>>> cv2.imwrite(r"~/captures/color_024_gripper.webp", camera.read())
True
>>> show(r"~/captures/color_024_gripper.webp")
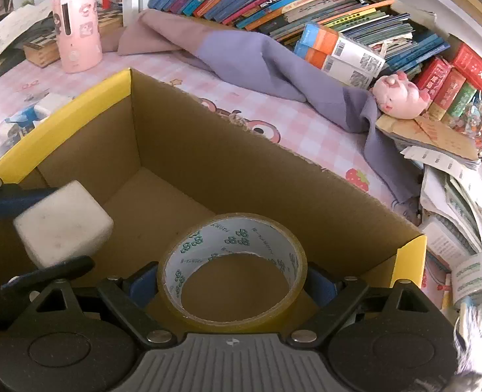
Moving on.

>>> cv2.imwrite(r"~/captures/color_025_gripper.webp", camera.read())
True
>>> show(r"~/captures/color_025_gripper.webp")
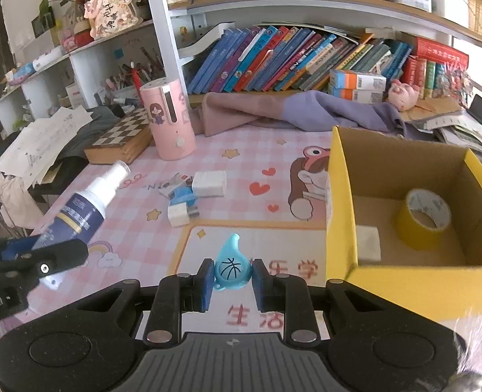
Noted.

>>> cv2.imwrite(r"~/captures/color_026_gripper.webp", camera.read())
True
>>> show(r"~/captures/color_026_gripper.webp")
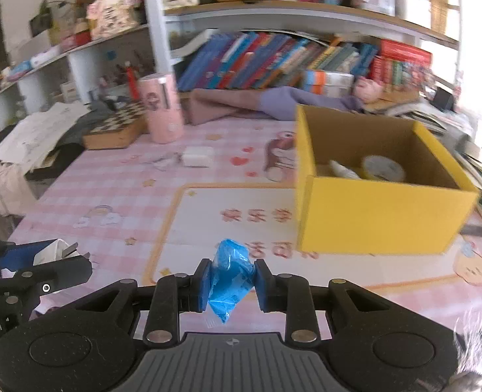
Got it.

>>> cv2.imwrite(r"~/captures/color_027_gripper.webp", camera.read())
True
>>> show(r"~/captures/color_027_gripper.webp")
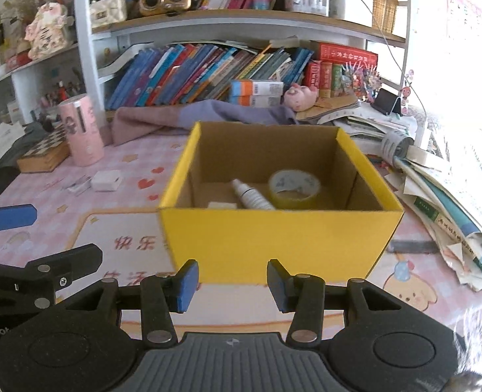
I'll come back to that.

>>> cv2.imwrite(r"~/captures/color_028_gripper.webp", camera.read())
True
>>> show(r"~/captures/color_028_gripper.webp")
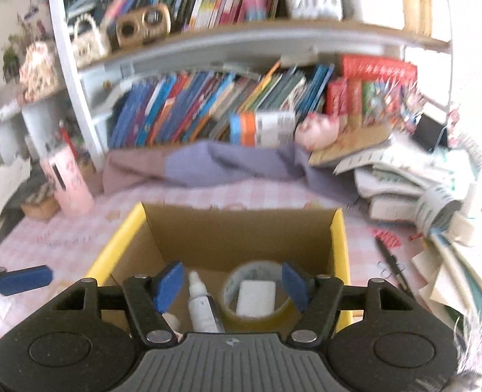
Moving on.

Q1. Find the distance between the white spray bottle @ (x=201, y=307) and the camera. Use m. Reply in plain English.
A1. Roughly 0.257 meters from the viewpoint.

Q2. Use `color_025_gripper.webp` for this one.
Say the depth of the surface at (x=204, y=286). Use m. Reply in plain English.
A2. The camera is 0.095 meters from the surface at (x=204, y=286).

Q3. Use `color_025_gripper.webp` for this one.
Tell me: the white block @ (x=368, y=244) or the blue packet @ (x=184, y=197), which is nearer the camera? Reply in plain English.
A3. Should be the white block.

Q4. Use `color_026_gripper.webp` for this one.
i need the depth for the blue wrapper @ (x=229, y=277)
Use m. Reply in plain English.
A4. Roughly 0.127 meters from the viewpoint.

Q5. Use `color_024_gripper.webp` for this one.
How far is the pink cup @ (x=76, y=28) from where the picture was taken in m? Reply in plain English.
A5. I'd estimate 0.272 meters.

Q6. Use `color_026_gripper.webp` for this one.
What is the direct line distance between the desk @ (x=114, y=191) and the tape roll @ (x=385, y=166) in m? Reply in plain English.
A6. Roughly 0.518 meters.

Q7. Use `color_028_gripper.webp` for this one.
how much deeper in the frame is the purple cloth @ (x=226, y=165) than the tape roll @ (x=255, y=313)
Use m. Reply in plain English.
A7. The purple cloth @ (x=226, y=165) is 0.297 meters farther back.

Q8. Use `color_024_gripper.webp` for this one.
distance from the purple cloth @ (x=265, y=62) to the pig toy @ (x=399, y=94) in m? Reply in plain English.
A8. That's roughly 0.222 meters.

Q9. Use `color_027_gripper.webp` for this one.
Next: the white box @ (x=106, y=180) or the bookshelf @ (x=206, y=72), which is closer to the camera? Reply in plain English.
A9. Pretty sure it's the white box.

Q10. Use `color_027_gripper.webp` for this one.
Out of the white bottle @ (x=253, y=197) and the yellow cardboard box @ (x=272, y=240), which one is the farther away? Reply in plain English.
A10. The white bottle is farther.

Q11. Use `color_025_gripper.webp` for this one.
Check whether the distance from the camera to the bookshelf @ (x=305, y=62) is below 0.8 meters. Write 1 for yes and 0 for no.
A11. 1

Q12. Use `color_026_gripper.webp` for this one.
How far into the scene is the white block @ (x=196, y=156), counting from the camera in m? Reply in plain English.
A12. 0.458 meters.

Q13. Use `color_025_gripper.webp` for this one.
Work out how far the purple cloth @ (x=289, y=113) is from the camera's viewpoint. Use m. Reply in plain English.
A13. I'd say 0.523 meters.

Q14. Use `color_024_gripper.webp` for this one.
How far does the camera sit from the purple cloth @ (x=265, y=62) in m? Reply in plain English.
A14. 0.363 meters, roughly.

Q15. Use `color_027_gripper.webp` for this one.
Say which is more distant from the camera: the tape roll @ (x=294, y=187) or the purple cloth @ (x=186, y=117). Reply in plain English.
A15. The purple cloth is farther.

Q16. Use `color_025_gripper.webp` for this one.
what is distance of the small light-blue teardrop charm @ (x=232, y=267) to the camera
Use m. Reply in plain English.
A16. 0.126 meters, roughly.

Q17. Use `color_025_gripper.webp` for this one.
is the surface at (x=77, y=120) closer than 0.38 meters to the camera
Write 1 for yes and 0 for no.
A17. 0

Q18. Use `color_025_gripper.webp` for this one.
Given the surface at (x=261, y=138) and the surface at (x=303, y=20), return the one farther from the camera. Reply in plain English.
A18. That's the surface at (x=303, y=20).

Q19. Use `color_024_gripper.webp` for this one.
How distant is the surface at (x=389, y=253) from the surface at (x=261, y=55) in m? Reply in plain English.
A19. approx 0.351 meters

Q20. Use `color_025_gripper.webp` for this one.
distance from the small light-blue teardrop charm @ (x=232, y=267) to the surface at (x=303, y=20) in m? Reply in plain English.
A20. Roughly 0.821 meters in a straight line.

